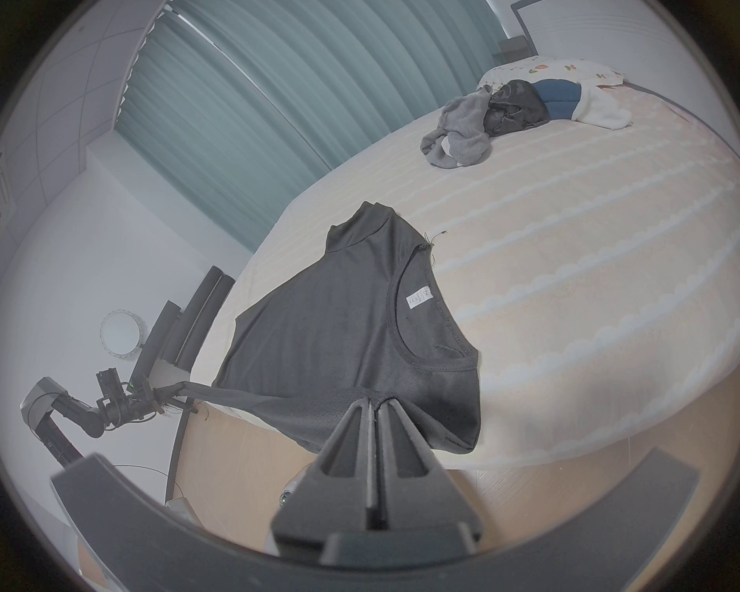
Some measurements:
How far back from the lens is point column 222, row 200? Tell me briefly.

From the viewpoint of this photo, point column 222, row 200 is 183.2 cm away.

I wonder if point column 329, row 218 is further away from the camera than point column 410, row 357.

Yes.

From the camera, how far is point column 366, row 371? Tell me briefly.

From the viewpoint of this photo, point column 366, row 371 is 22.3 cm away.

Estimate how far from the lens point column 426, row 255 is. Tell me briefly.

Measured from the camera, point column 426, row 255 is 28.2 cm away.

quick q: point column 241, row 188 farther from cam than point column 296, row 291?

Yes.

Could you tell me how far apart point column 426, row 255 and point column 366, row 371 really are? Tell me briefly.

Point column 366, row 371 lies at a distance from point column 426, row 255 of about 17.8 cm.

